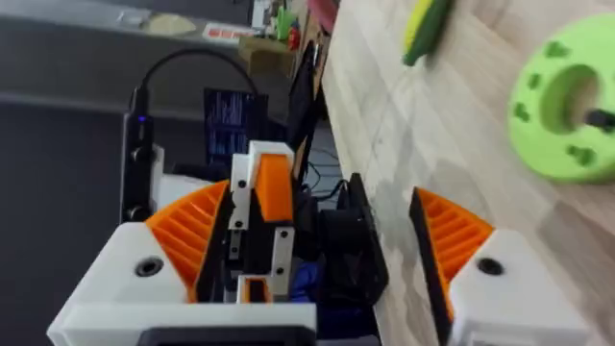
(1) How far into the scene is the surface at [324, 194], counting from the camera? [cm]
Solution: 273.2 cm
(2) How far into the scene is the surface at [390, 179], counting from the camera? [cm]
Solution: 45.7 cm
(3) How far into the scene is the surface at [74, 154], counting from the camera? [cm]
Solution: 282.9 cm
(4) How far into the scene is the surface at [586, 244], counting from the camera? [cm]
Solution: 19.3 cm
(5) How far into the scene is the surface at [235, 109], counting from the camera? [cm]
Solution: 217.3 cm
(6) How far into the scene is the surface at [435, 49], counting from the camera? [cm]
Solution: 37.4 cm
